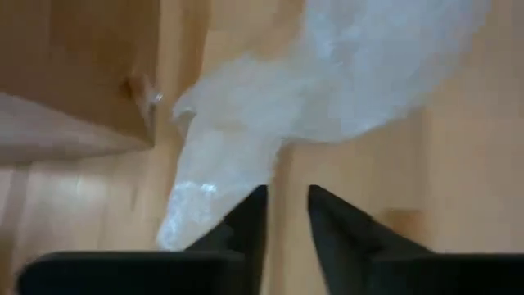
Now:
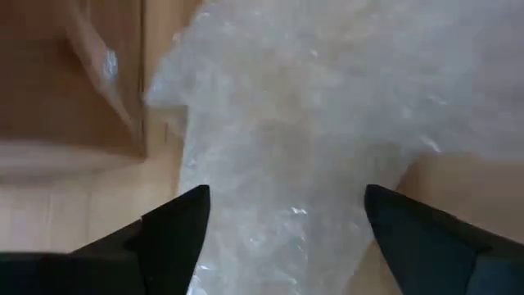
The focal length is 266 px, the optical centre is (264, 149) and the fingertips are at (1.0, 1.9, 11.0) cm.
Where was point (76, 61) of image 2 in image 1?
[129, 91]
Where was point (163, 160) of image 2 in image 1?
[164, 147]
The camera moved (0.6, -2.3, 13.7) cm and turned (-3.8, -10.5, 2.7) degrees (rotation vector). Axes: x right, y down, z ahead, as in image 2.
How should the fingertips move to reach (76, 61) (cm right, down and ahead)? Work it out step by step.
In image 1: (129, 91)
Lens distortion: small
With the camera's turn undone = (129, 91) rotated by (3.8, 10.5, -2.7) degrees = (181, 82)
Disparity in x = 181 - 76 = 105 px
Pixels from centre = 181 - 264 = -83 px
Depth = (focal length * move right - pixels from centre * move ahead) / disparity = (266 * 0.6 - (-83) * 13.7) / 105 = (159.6 - (-1137.1)) / 105 = 1296.7 / 105 = 12.3 cm
Right of the camera: about -8.8 cm
Down from the camera: about -4.2 cm
Offset = (right, down, depth) - fingertips = (-8.8, -4.2, 12.3) - (1.0, 1.9, 11.0) = (-9.8, -6.1, 1.3) cm
Would the fingertips close on that exact spot? no
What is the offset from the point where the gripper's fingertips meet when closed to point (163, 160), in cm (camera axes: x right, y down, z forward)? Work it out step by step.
In image 1: (164, 147)
Lens distortion: small
With the camera's turn undone = (164, 147) rotated by (3.8, 10.5, -2.7) degrees = (216, 133)
Disparity in x = 216 - 163 = 53 px
Pixels from centre = 216 - 264 = -48 px
Depth = (focal length * move right - pixels from centre * move ahead) / disparity = (266 * 0.6 - (-48) * 13.7) / 53 = (159.6 - (-657.6)) / 53 = 817.2 / 53 = 15.4 cm
Right of the camera = (x - centre x) * depth / focal length = (163 - 264) * 15.4 / 266 = -5.8 cm
Down from the camera = (y - centre y) * depth / focal length = (160 - 149) * 15.4 / 266 = 0.6 cm
Offset = (right, down, depth) - fingertips = (-5.8, 0.6, 15.4) - (1.0, 1.9, 11.0) = (-6.8, -1.3, 4.4) cm
Would the fingertips close on that exact spot? no
